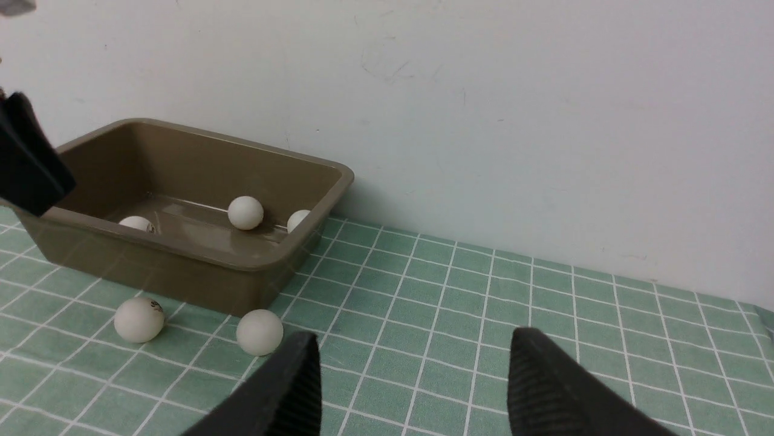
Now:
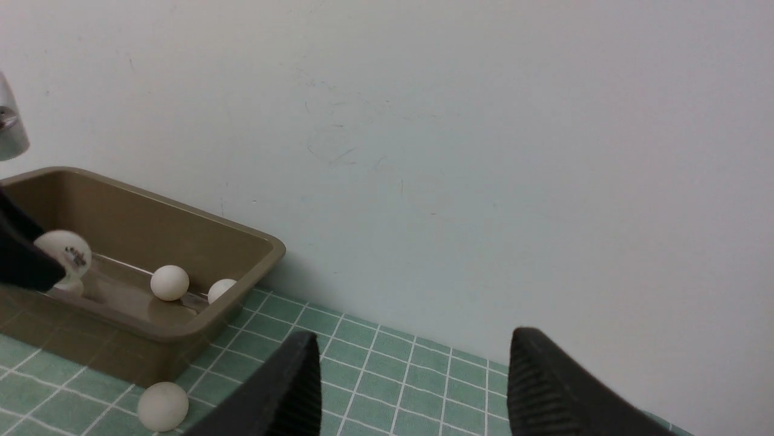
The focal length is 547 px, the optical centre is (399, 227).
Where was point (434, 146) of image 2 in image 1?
[496, 45]
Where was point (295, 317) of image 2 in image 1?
[372, 241]
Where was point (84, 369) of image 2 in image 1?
[184, 305]
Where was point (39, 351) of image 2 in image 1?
[140, 292]
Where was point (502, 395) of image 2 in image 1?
[590, 299]
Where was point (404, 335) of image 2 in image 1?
[483, 249]
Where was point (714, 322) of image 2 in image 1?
out of view
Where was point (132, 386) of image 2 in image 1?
[228, 317]
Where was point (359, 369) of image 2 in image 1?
[441, 285]
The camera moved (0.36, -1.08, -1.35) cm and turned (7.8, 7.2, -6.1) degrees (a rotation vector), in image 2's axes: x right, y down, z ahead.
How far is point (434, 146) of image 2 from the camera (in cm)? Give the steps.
Same point in image 1: (496, 45)
Lens distortion: small
With the camera's turn undone = (496, 45) rotated by (-7.8, -7.2, 6.1) degrees = (438, 134)
Shift in y = 134 − 146 = -12 px
Pixels from centre = 134 − 227 = -93 px
Depth = (focal length × move down − pixels from centre × move ahead) ÷ shift = (547 × (-1.08) − (-93) × (-1.35)) ÷ (-12) = (-590.76 − 125.55) ÷ (-12) = -716.31 ÷ (-12) = 59.7 cm
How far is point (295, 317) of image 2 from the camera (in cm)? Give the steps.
Same point in image 1: (372, 241)
Lens distortion: small
With the camera's turn undone = (372, 241) rotated by (-7.8, -7.2, 6.1) degrees = (296, 310)
Shift in y = 310 − 317 = -7 px, too small to triangulate
Depth ≈ 67.1 cm
